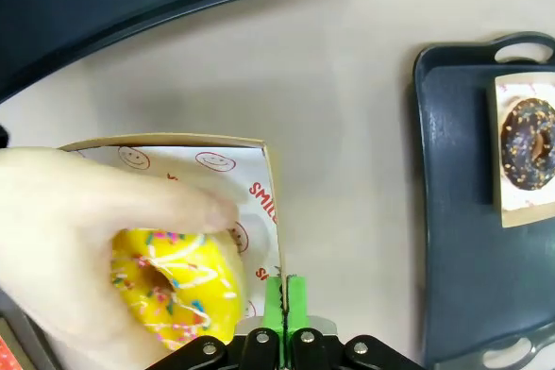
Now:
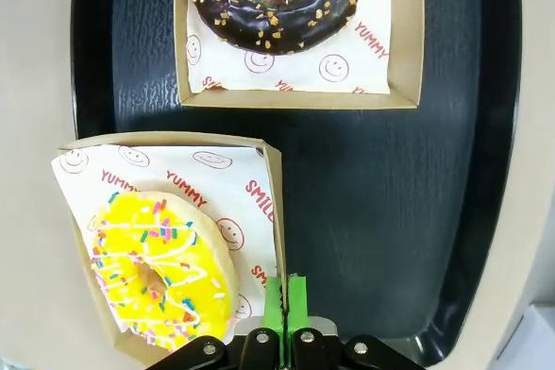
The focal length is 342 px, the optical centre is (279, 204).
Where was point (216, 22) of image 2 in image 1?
[517, 180]
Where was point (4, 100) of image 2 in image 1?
[315, 231]
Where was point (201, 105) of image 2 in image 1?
[510, 226]
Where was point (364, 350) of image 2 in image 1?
on the gripper
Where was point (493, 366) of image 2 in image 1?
hidden
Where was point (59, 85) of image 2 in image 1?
[382, 216]
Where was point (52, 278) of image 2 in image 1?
hidden
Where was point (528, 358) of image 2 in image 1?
out of view
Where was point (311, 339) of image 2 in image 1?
on the gripper
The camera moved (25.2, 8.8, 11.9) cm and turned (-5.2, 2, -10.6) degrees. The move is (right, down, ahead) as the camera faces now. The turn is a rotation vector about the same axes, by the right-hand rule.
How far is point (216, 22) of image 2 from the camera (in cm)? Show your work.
Same point in image 1: (517, 180)
Lens distortion: too large to triangulate
Depth ≈ 15.9 cm
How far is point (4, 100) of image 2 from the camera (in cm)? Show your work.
Same point in image 1: (315, 231)
Lens distortion: too large to triangulate
Depth ≈ 21.2 cm
